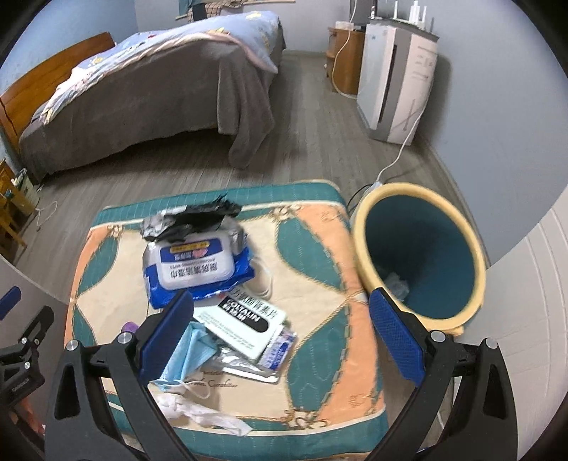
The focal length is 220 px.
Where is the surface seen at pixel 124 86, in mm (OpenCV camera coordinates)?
(-603, -562, 532)

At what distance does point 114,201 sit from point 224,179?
1.631 ft

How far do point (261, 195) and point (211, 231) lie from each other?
0.397 ft

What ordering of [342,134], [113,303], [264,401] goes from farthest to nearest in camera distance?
[342,134] > [113,303] > [264,401]

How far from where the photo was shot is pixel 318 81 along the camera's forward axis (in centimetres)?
143.2

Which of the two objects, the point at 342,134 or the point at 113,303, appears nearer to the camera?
the point at 113,303

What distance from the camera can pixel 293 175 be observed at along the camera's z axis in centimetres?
74.5

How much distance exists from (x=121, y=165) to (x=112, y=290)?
888 millimetres

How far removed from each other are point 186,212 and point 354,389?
0.956 ft

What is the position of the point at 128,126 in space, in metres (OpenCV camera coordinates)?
(-0.637, -0.443, 0.666)

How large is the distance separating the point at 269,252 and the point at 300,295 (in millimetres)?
77

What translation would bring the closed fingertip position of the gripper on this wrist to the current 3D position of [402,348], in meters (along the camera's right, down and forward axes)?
(0.048, 0.010, -0.061)

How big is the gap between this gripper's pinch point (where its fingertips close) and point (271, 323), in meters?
0.122

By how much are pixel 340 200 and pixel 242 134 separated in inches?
19.41

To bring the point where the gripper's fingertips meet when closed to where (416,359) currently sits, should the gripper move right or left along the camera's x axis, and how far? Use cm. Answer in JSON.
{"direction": "right", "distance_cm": 4.7}

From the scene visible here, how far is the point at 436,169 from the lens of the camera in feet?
2.428

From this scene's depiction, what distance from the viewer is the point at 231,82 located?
54.0cm

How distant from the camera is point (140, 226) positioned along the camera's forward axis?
33.7 cm

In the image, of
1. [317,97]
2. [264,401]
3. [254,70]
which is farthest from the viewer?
[317,97]

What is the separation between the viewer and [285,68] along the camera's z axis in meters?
1.686

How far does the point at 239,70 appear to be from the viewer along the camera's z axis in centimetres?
52.7

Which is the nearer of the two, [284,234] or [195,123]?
[284,234]

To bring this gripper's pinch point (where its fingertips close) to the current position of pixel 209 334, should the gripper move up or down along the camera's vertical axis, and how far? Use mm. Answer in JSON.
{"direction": "down", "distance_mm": 81}

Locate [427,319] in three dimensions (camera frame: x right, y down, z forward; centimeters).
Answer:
(18.2, 10.8, 21.0)

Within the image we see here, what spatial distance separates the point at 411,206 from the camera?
1.162 feet

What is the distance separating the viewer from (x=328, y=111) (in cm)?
106.3
